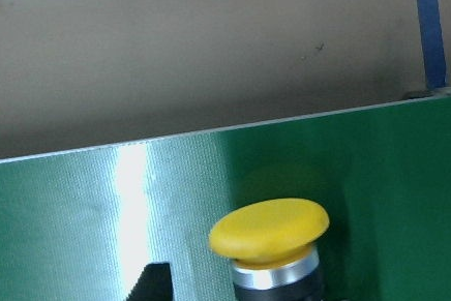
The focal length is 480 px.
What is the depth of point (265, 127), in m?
0.177
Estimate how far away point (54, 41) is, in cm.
26.0
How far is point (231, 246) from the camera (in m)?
0.158
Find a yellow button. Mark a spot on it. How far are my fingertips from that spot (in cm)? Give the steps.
Where the fingertips would meet: at (315, 271), depth ≈ 16.0 cm
Yellow button: at (272, 232), depth ≈ 15.6 cm
Forward = object depth - fingertip depth = 15.6 - 16.0 = -0.4 cm
Right of the fingertips ≈ -1.4 cm
Down from the fingertips ≈ -1.4 cm
Total distance = sqrt(forward^2 + right^2 + down^2) = sqrt((-0.4)^2 + (-1.4)^2 + (-1.4)^2) = 2.0 cm
